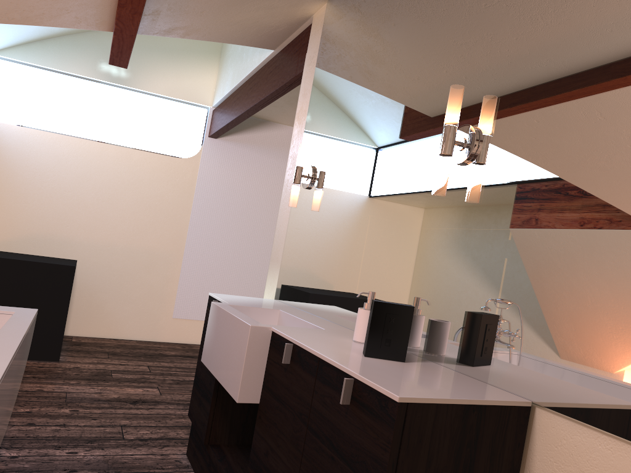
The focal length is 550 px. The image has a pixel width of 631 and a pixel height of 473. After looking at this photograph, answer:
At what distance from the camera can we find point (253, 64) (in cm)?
441

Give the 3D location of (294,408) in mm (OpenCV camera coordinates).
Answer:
(-61, 443, 1613)

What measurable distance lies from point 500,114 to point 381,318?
0.67m

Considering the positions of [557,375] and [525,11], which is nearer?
[557,375]

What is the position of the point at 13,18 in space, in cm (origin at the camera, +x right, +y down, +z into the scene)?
(-125, -99, 225)

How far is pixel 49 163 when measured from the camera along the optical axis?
5.19 metres

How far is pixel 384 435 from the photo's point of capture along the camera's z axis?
1165mm

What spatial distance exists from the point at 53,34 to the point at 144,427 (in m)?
3.93

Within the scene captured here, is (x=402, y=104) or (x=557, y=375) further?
(x=402, y=104)

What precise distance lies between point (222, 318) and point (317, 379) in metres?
0.80

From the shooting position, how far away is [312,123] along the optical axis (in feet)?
9.54

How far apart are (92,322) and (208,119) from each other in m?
2.39

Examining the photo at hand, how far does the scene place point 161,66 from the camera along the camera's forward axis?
5.58m

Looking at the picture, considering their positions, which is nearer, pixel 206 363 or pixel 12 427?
pixel 206 363

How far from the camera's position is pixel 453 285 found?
1.60 m

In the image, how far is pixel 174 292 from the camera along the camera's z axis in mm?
5724

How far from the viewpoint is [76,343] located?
505 cm

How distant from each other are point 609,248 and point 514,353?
347mm

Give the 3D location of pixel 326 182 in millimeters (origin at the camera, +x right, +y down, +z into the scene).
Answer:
(51, -360, 2592)

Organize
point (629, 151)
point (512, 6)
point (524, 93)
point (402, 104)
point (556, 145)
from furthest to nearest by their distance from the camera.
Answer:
1. point (402, 104)
2. point (512, 6)
3. point (524, 93)
4. point (556, 145)
5. point (629, 151)

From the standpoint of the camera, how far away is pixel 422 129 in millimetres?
1899

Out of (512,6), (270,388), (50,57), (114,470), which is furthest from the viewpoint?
(50,57)

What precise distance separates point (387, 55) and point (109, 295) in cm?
418
